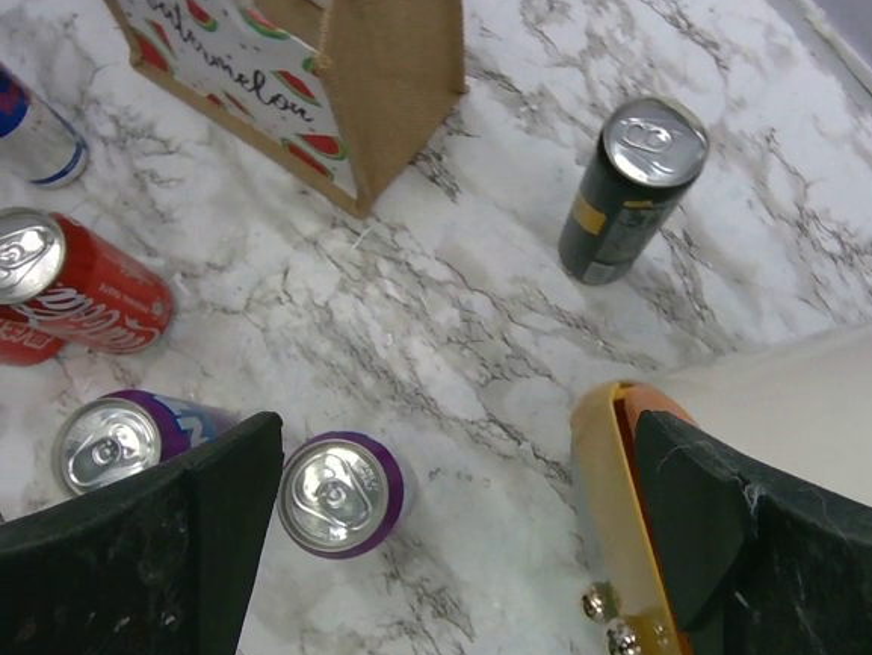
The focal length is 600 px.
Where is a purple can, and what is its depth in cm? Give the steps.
Location: (340, 493)
Endpoints: (341, 433), (341, 558)
Apparent span = 558 - 433 = 125 px
Real span ≈ 6.1 cm
Depth = focal length * real span / apparent span = 600 * 6.1 / 125 = 29.3 cm
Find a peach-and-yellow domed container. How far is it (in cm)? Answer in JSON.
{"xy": [848, 437], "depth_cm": 18.9}
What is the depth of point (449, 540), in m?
0.40
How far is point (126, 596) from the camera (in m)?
0.08
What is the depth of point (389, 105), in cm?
37.7
